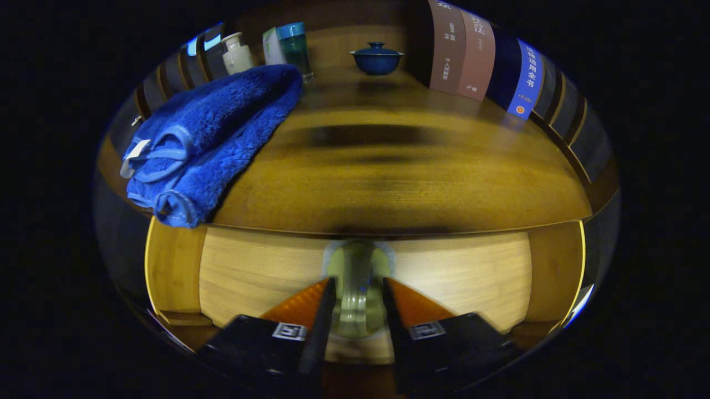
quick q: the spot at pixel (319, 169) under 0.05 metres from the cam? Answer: no
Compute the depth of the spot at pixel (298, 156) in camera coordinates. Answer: 0.108 metres
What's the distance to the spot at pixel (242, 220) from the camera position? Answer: 0.088 metres
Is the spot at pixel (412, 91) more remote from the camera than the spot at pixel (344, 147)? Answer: yes
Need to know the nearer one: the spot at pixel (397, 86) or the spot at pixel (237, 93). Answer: the spot at pixel (237, 93)
